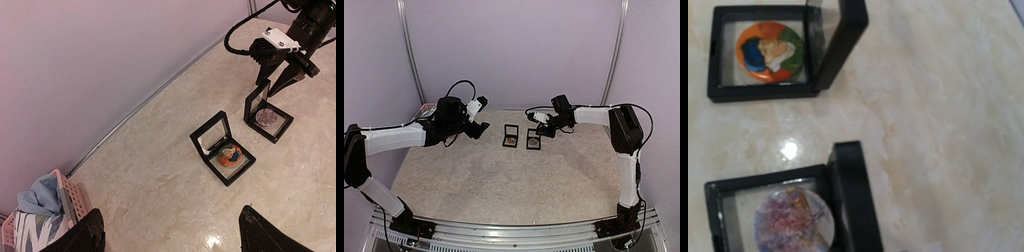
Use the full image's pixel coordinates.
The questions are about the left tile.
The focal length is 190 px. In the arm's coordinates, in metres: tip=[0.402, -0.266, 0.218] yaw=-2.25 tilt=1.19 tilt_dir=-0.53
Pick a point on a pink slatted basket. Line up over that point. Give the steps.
Pink slatted basket: at (67, 191)
Going straight down, the gripper lands at: (219, 241)
Gap right in the picture ≈ -0.269 m
Gap up in the picture ≈ 0.086 m
Picture right, in the arm's axes = (cos(yaw), sin(yaw)) = (cos(-2.25), sin(-2.25)) = (-0.628, -0.778)
Picture up, in the arm's axes = (-sin(yaw), cos(yaw)) = (0.778, -0.628)
Move = gap right * picture right + gap up * picture up = -0.269 * (-0.628, -0.778) + 0.086 * (0.778, -0.628) = (0.236, 0.155) m
Target = tip + move = (0.402, -0.266) + (0.236, 0.155) = (0.638, -0.111) m
Length of the move = sqrt(0.236^2 + 0.155^2) = 0.282 m
Lined up to begin with (within 0.02 m)? 0.282 >= 0.02, so no
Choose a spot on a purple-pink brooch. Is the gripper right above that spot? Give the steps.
Purple-pink brooch: at (266, 116)
Going straight down, the gripper lands at: (219, 241)
Gap right in the picture ≈ 0.129 m
Gap up in the picture ≈ 0.199 m
Picture right, in the arm's axes = (cos(yaw), sin(yaw)) = (cos(-2.25), sin(-2.25)) = (-0.628, -0.778)
Picture up, in the arm's axes = (-sin(yaw), cos(yaw)) = (0.778, -0.628)
Move = gap right * picture right + gap up * picture up = 0.129 * (-0.628, -0.778) + 0.199 * (0.778, -0.628) = (0.074, -0.225) m
Target = tip + move = (0.402, -0.266) + (0.074, -0.225) = (0.476, -0.491) m
Length of the move = sqrt(0.074^2 + (-0.225)^2) = 0.237 m
Lined up (within 0.02 m)? 0.237 >= 0.02, so no
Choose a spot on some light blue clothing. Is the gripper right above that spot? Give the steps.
Light blue clothing: at (36, 202)
Going straight down, the gripper lands at: (219, 241)
Gap right in the picture ≈ -0.358 m
Gap up in the picture ≈ 0.057 m
Picture right, in the arm's axes = (cos(yaw), sin(yaw)) = (cos(-2.25), sin(-2.25)) = (-0.628, -0.778)
Picture up, in the arm's axes = (-sin(yaw), cos(yaw)) = (0.778, -0.628)
Move = gap right * picture right + gap up * picture up = -0.358 * (-0.628, -0.778) + 0.057 * (0.778, -0.628) = (0.269, 0.243) m
Target = tip + move = (0.402, -0.266) + (0.269, 0.243) = (0.671, -0.023) m
Length of the move = sqrt(0.269^2 + 0.243^2) = 0.363 m
Lined up (within 0.02 m)? 0.363 >= 0.02, so no
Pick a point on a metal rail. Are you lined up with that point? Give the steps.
Metal rail: at (147, 102)
Going straight down, the gripper lands at: (219, 241)
Gap right in the picture ≈ -0.139 m
Gap up in the picture ≈ 0.355 m
Picture right, in the arm's axes = (cos(yaw), sin(yaw)) = (cos(-2.25), sin(-2.25)) = (-0.628, -0.778)
Picture up, in the arm's axes = (-sin(yaw), cos(yaw)) = (0.778, -0.628)
Move = gap right * picture right + gap up * picture up = -0.139 * (-0.628, -0.778) + 0.355 * (0.778, -0.628) = (0.363, -0.115) m
Target = tip + move = (0.402, -0.266) + (0.363, -0.115) = (0.765, -0.381) m
Length of the move = sqrt(0.363^2 + (-0.115)^2) = 0.381 m
Lined up (within 0.02 m)? 0.381 >= 0.02, so no
